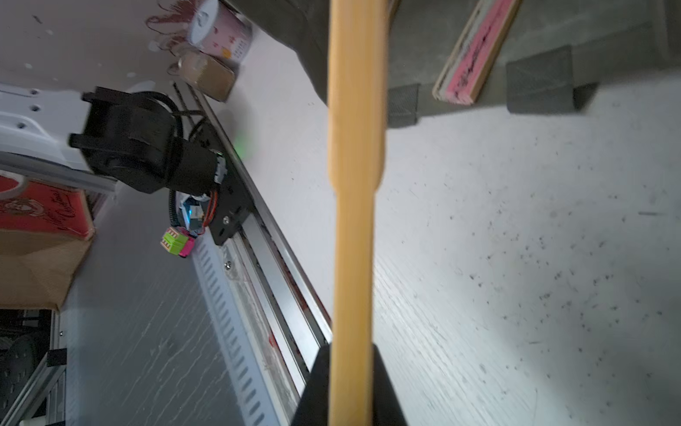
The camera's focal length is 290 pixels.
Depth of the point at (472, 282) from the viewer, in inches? 8
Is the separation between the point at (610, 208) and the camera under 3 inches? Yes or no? No
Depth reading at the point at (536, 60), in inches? 8
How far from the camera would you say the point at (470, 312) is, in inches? 8
